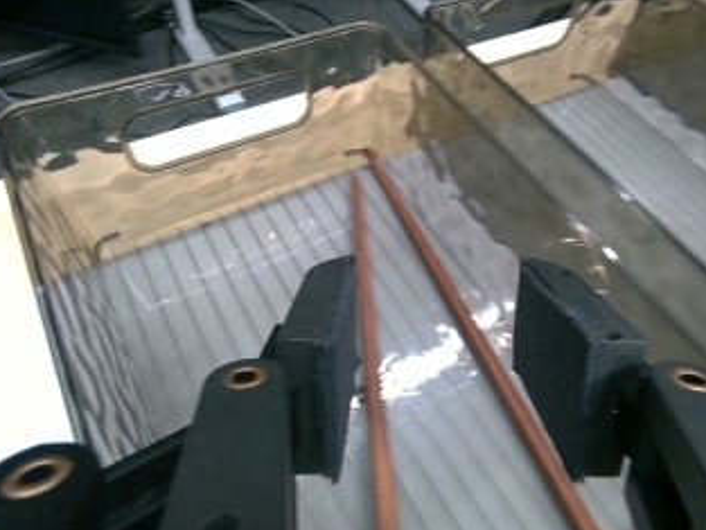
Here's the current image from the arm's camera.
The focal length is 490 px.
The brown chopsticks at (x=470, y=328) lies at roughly 0.22 meters from the camera.
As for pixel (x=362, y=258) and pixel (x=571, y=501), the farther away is pixel (x=362, y=258).
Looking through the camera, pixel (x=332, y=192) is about 0.26 meters away.
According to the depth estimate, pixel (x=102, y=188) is 0.22 meters from the camera.
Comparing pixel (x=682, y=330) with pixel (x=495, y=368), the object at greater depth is pixel (x=495, y=368).
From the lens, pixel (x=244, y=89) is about 0.22 meters away.
